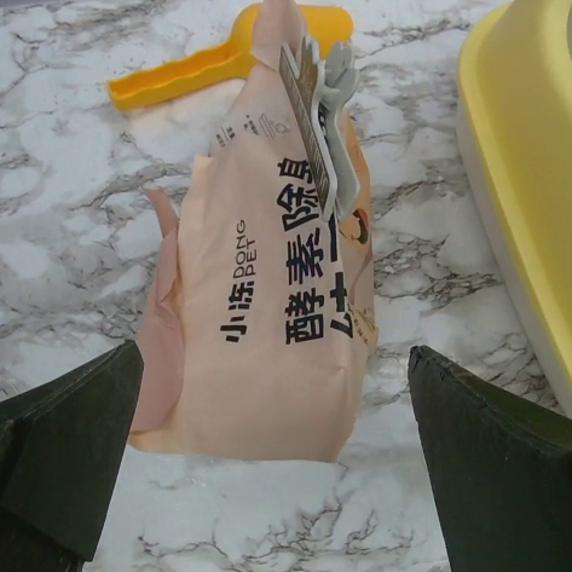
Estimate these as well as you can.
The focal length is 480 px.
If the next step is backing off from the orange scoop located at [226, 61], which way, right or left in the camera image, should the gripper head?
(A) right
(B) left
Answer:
(A)
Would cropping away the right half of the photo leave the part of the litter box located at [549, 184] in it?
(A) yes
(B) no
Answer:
(B)
